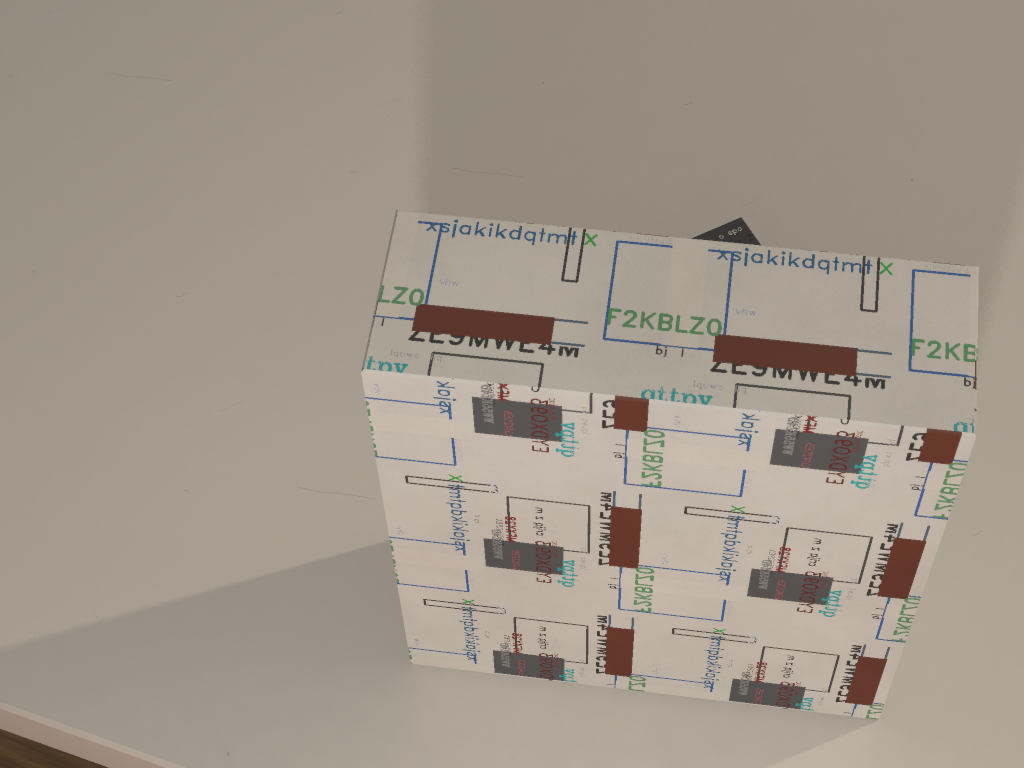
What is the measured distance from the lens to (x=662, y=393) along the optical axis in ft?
1.842

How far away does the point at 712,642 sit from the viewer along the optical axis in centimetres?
69.1

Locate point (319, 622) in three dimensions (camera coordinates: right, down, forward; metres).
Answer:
(-0.075, 0.093, 0.756)

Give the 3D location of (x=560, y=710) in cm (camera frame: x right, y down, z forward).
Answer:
(1.8, 12.4, 73.4)

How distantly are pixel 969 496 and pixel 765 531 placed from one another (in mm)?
192

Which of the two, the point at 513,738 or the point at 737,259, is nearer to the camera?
the point at 737,259

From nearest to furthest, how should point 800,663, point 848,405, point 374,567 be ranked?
1. point 848,405
2. point 800,663
3. point 374,567

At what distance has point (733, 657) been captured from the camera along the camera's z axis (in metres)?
0.699

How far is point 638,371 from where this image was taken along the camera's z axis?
0.566 metres

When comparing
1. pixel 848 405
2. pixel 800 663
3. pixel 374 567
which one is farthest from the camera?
pixel 374 567

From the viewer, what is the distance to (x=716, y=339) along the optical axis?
57.1cm

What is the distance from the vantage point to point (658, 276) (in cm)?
58.4

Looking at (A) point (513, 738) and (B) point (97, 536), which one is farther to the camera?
(B) point (97, 536)

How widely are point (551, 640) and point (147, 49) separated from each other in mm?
378

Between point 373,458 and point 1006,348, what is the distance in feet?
0.885

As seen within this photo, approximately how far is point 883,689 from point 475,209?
11.37 inches

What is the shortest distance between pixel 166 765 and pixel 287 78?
0.338 m

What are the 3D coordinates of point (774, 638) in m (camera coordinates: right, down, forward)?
(0.092, 0.090, 0.681)

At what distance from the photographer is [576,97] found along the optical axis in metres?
0.895

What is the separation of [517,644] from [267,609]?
10.7cm

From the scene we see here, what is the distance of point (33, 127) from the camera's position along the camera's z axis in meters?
0.894

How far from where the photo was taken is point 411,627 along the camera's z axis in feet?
2.350

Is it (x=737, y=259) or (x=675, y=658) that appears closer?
(x=737, y=259)
